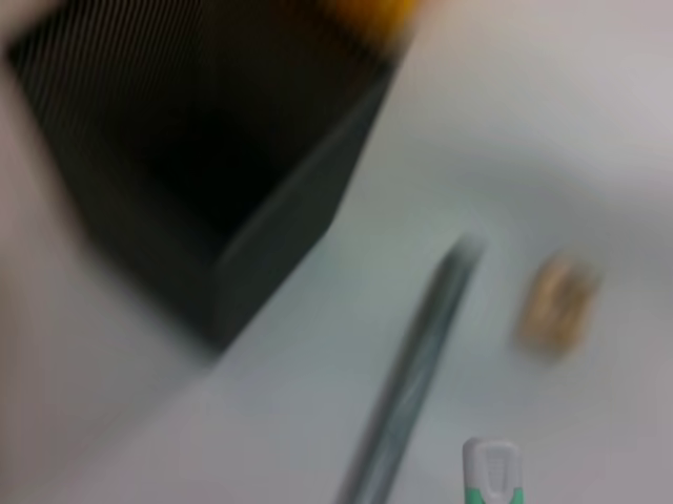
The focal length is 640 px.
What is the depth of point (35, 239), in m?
0.245
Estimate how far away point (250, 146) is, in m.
0.259
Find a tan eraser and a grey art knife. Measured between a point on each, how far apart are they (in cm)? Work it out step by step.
Tan eraser: at (555, 306), depth ≈ 26.2 cm
Grey art knife: at (412, 368), depth ≈ 24.2 cm
Offset across the image ≈ 6.4 cm
Depth offset = 26.2 - 24.2 = 2.0 cm
Distance = √(offset across the image² + depth offset²) = √(6.4² + 2.0²) = 6.7 cm
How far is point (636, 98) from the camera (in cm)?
31.1
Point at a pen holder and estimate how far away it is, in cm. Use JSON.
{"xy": [211, 156], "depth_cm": 26.2}
